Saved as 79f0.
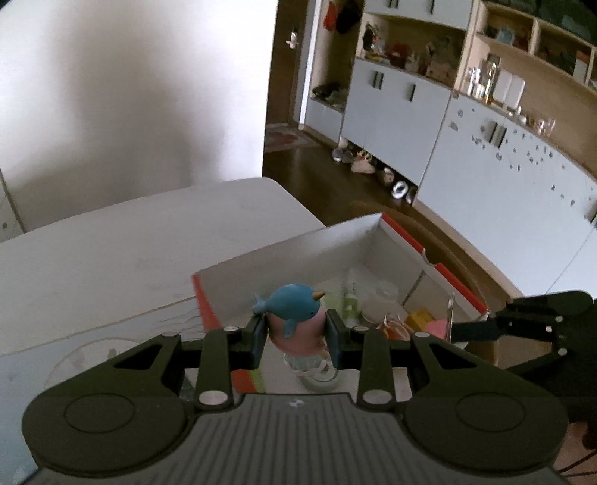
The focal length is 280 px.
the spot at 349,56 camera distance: 233 cm
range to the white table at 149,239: 44 cm
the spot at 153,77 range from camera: 83 cm
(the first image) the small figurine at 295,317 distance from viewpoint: 12 cm
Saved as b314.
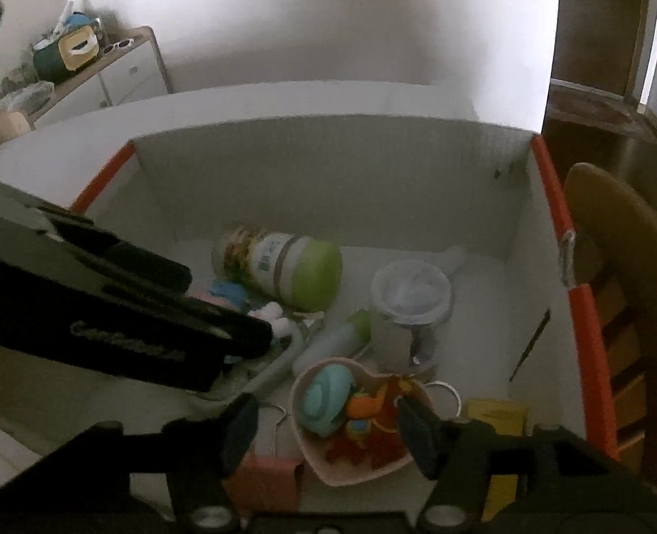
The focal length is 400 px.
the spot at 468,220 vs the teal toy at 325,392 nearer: The teal toy at 325,392
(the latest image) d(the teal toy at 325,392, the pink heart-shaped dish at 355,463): 4 cm
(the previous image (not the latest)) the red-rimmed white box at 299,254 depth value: 36 cm
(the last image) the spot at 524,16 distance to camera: 80 cm
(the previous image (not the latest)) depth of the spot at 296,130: 296 cm
